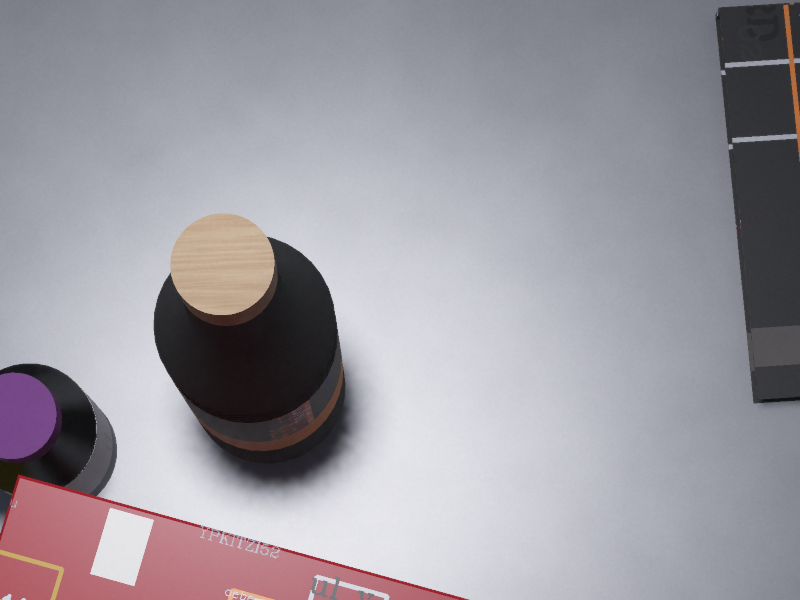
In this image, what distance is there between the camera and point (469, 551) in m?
0.847

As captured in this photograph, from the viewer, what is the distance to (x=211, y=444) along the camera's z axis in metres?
0.855

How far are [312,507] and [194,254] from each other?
0.780ft

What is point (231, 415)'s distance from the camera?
0.726 meters

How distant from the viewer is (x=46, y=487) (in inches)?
22.33

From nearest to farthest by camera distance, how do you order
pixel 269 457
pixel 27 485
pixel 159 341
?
pixel 27 485 < pixel 159 341 < pixel 269 457

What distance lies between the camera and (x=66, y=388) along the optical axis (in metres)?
0.782

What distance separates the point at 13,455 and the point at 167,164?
0.551 feet

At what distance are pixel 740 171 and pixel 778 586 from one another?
16.2cm

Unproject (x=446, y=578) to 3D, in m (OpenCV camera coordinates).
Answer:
(0.018, 0.107, 0.845)

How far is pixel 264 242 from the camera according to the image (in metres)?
0.634

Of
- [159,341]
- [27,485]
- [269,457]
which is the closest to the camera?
[27,485]

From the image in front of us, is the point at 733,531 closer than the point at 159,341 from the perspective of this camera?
No

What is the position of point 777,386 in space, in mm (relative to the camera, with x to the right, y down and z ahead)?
(145, 33, 848)

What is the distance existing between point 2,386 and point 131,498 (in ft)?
0.358

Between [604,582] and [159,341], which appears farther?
[604,582]

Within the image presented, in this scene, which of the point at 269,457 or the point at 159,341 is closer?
the point at 159,341

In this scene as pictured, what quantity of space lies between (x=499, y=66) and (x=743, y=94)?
9.8cm

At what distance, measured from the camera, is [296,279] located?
70.0 cm

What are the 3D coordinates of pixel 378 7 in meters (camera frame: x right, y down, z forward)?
(-0.009, -0.118, 0.889)

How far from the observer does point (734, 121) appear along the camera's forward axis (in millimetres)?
869

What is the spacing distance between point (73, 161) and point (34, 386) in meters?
0.146

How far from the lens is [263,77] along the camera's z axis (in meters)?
0.884
